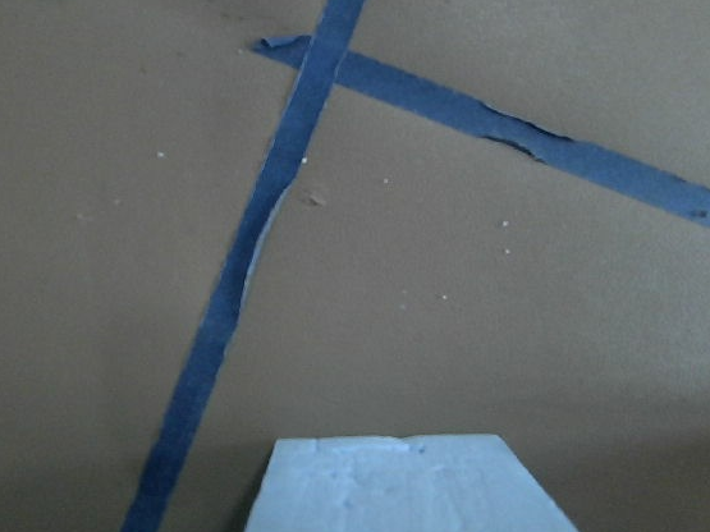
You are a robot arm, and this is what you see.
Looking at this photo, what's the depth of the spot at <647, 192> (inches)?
6.5 in
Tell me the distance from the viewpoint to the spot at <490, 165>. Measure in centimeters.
16.3 cm
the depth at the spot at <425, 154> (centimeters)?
16.2 cm
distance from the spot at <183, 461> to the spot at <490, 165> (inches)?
4.6 in
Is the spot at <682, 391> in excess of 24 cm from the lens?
nope
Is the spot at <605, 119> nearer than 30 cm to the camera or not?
yep
